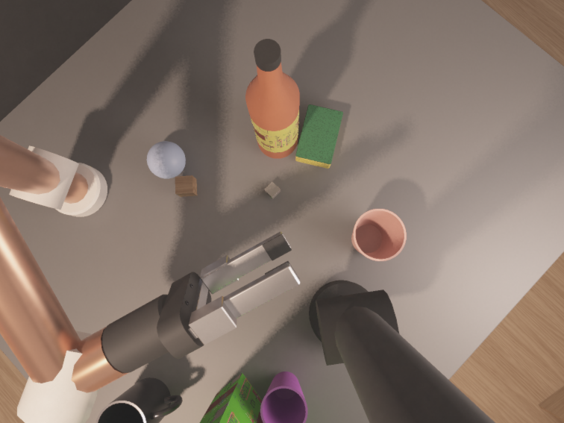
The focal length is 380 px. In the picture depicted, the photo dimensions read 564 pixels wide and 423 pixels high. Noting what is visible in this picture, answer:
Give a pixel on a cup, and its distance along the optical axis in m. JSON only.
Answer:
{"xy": [379, 235], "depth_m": 0.689}

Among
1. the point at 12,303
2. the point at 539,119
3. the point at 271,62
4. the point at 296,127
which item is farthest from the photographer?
the point at 539,119

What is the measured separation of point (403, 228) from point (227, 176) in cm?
32.7

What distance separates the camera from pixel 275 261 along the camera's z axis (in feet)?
2.27

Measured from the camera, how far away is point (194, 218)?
70.6 centimetres

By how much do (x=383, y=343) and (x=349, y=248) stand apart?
0.35 meters

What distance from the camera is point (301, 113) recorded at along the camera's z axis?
0.73 m

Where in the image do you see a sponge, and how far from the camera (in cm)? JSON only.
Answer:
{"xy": [318, 136], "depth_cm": 68.3}

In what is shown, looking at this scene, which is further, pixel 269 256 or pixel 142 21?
pixel 142 21

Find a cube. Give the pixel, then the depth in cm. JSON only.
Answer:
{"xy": [186, 186], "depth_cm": 68.2}

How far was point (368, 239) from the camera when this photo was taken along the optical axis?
688mm

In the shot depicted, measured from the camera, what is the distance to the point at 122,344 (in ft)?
1.29

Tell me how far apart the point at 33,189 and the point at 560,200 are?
0.86m

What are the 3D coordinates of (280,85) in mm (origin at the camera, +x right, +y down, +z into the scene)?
(-2, -158, 483)

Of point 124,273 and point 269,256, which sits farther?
point 124,273

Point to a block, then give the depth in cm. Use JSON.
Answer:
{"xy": [272, 189], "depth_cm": 68.8}

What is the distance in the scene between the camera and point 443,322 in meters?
0.67

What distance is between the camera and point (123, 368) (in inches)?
15.73

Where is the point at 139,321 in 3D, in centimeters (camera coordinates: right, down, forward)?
(-14.6, 11.4, 39.4)

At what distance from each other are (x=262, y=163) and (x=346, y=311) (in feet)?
1.09

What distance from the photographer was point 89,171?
0.69 meters
